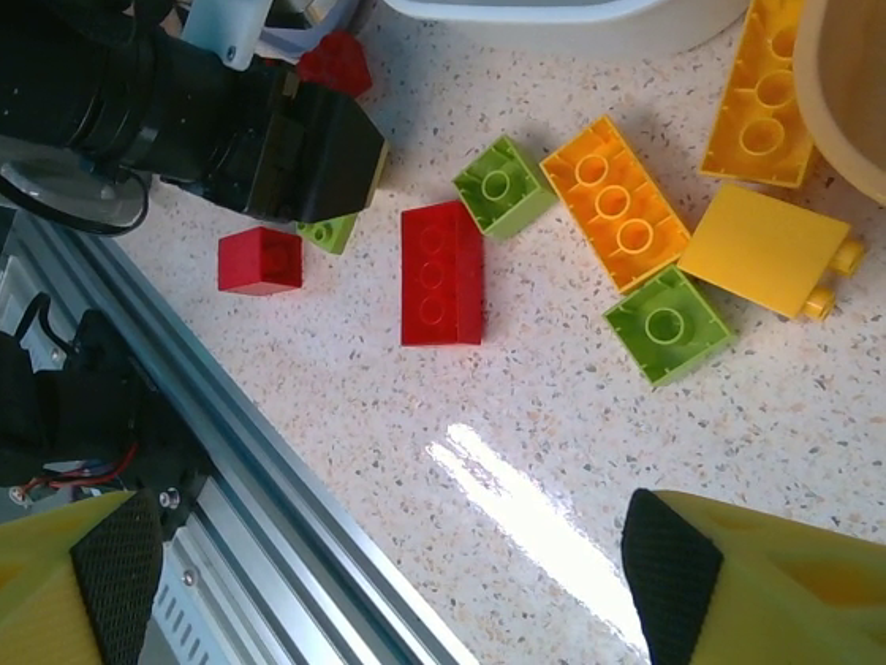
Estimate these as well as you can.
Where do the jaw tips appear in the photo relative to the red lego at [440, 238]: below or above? Below
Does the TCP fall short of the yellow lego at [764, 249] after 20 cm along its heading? No
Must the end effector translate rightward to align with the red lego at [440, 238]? Yes
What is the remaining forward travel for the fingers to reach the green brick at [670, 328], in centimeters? About 12.2 cm
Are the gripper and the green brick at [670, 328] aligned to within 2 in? No
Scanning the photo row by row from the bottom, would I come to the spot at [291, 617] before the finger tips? Yes
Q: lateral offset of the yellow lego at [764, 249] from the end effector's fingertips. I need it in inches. 4.6 in right
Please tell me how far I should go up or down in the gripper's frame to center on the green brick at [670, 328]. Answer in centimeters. 3.6 cm down
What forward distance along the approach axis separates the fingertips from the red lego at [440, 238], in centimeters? About 19.4 cm
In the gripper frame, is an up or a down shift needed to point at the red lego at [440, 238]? Down
